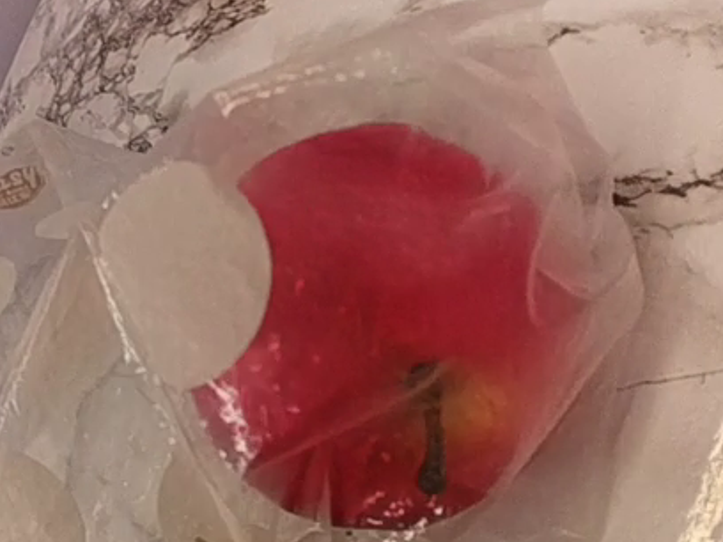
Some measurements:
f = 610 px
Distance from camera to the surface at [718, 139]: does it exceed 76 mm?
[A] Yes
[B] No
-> [A] Yes
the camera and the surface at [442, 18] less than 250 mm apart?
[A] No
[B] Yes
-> [B] Yes
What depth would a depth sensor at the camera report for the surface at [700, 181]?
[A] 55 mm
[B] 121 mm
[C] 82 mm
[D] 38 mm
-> [B] 121 mm
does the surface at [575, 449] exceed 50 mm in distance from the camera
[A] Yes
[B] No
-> [A] Yes
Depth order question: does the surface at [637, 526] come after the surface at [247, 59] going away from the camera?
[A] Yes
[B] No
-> [B] No
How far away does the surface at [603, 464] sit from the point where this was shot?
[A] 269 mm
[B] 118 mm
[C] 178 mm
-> [B] 118 mm
